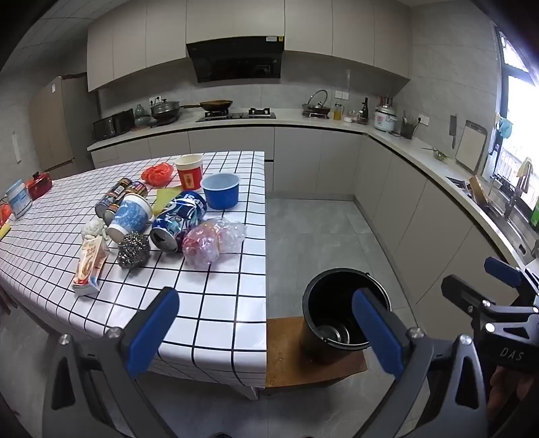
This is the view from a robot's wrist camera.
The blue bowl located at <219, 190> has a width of 69 millimeters.
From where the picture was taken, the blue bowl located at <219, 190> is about 379 millimeters away.
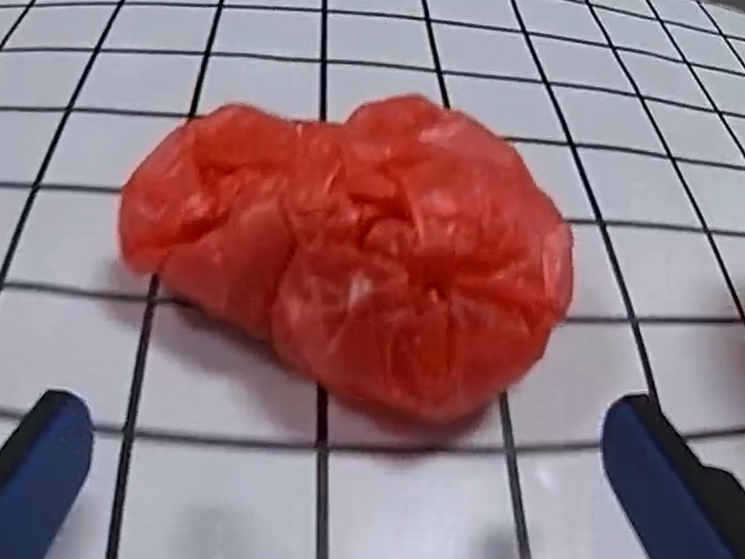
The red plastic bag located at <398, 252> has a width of 69 millimeters.
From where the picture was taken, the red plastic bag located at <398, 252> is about 133 millimeters away.
